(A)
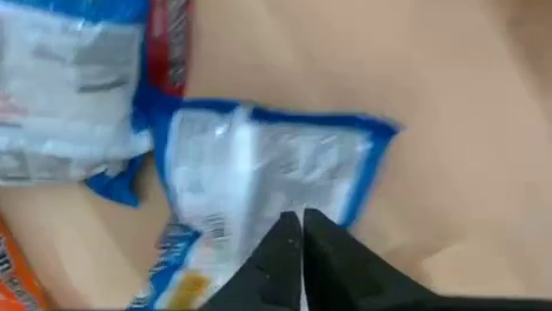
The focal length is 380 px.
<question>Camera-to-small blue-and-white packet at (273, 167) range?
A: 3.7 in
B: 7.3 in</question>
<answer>B</answer>
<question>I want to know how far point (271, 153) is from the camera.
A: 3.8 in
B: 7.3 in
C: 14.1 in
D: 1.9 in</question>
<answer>B</answer>
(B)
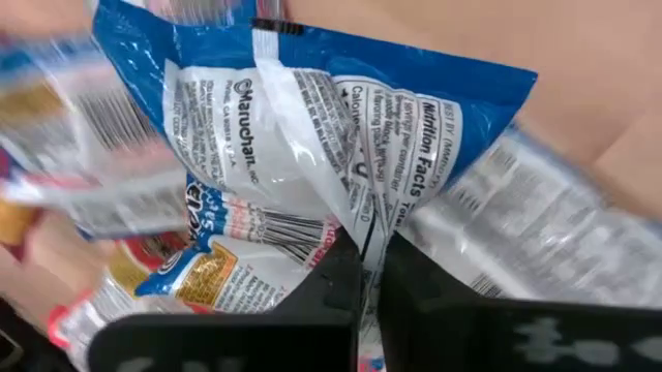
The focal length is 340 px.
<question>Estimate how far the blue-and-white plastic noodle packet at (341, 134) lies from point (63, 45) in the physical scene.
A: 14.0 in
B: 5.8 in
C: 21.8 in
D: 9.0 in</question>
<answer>B</answer>
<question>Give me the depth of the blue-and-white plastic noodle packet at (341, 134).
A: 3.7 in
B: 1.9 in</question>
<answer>A</answer>
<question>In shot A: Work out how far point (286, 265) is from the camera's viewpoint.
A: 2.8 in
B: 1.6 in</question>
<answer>A</answer>
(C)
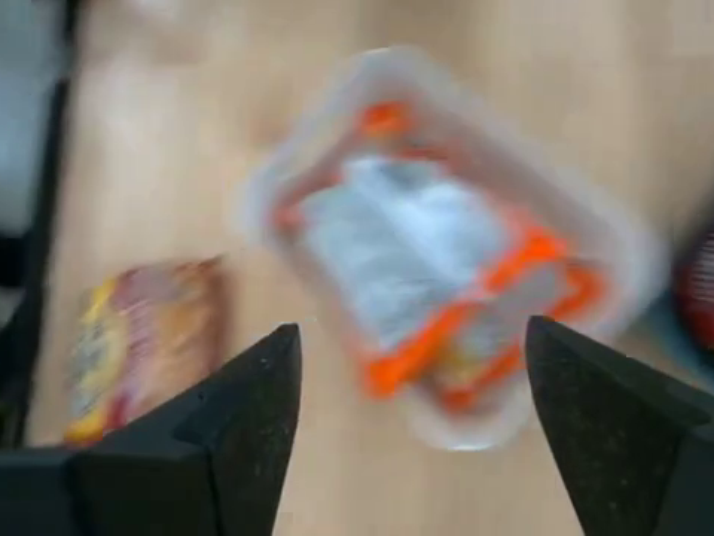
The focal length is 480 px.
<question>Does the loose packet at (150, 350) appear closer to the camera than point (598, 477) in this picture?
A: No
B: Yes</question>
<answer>A</answer>
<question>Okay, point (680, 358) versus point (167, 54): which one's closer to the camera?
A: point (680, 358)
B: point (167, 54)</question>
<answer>A</answer>
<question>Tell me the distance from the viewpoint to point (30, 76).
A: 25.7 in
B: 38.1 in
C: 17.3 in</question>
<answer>C</answer>
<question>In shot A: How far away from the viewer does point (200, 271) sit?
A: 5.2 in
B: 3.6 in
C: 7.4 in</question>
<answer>C</answer>
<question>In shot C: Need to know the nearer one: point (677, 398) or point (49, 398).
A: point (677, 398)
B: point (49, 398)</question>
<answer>A</answer>
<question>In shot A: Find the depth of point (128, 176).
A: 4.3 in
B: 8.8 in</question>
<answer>B</answer>
